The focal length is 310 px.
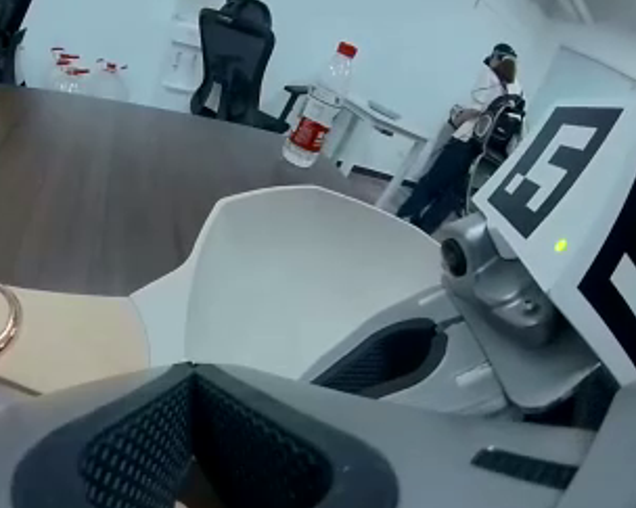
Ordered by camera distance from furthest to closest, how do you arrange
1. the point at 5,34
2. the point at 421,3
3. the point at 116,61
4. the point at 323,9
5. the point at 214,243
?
the point at 421,3
the point at 323,9
the point at 116,61
the point at 5,34
the point at 214,243

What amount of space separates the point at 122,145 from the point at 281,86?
227.9 centimetres

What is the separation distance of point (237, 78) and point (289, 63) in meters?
0.901

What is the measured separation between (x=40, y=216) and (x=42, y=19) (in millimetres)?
2230

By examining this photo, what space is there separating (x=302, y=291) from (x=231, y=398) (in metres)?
0.227

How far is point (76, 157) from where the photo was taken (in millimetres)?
290

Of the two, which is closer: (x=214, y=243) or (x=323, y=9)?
(x=214, y=243)

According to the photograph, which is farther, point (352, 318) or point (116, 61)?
point (116, 61)

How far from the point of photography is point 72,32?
1.302 metres

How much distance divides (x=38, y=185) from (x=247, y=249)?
0.769 feet

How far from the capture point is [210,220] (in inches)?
7.41

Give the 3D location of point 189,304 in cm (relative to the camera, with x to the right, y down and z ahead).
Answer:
(-5.7, 2.5, 13.8)

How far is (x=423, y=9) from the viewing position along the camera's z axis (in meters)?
2.570

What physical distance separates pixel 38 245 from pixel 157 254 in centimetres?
10.8

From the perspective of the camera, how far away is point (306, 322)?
11.74 inches

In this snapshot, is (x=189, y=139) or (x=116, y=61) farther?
(x=116, y=61)

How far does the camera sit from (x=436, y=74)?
3.026 meters

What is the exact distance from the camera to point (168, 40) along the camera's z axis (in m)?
1.680

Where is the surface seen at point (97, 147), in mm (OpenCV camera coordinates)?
(-280, -140, 327)

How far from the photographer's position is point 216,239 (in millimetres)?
200

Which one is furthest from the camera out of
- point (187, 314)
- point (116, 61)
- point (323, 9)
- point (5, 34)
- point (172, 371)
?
point (323, 9)

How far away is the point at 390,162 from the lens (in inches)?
140.71

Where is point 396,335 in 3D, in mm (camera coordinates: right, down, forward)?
(39, 40, 165)
